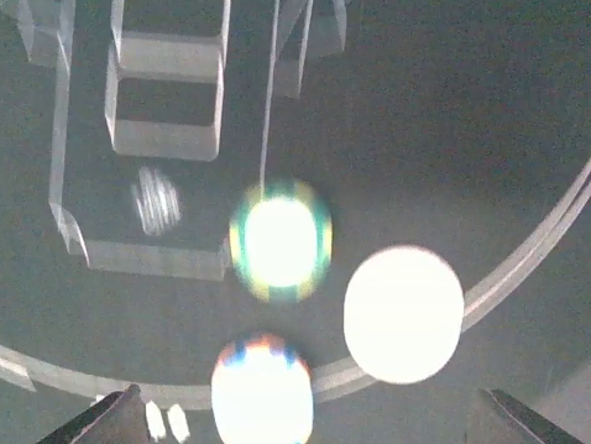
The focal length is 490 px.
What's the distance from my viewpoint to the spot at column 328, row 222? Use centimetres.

Around 19.7 centimetres.

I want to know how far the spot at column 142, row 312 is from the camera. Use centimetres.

The camera is 20.4 centimetres from the spot at column 142, row 312.

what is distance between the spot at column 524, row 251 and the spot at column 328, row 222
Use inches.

About 3.2 inches.

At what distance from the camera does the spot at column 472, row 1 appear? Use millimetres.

199 millimetres or so.

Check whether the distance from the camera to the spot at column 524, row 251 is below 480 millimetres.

yes

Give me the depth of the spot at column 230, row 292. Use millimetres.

Depth: 202 millimetres.

